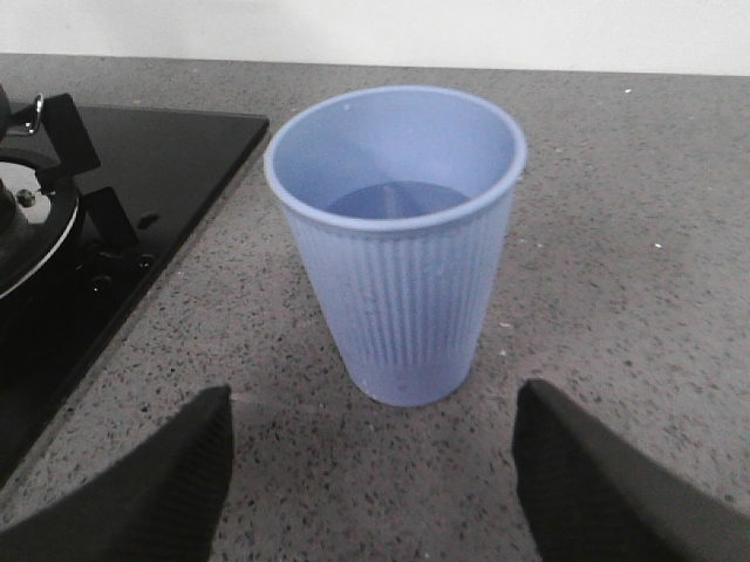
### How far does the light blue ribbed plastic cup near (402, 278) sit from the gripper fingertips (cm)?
Distance is 6.2 centimeters.

